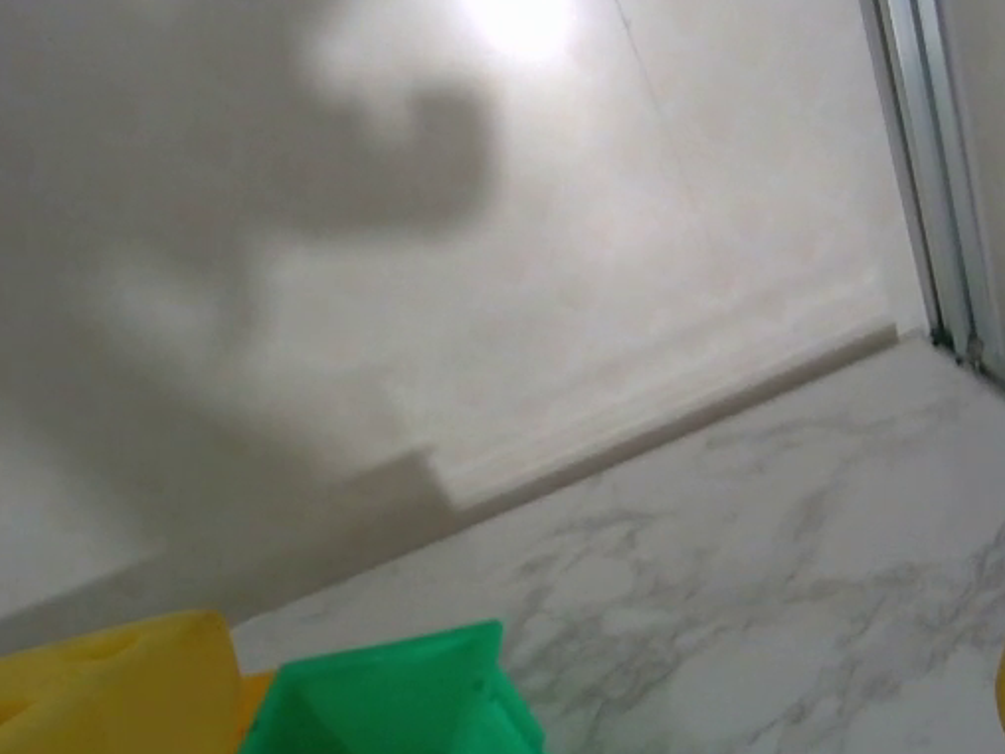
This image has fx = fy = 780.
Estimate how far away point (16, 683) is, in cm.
7.2
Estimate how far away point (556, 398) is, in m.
0.56
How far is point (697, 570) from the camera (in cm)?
44.3
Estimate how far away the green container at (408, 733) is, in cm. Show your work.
Actual size ≈ 12.9 cm
Opposite edges: (254, 724), (537, 724)
Size in the image = 537 − 254 = 283 px
Distance from the camera = focal length × actual size ÷ size in the image = 780 × 12.9 ÷ 283 = 35.6 cm
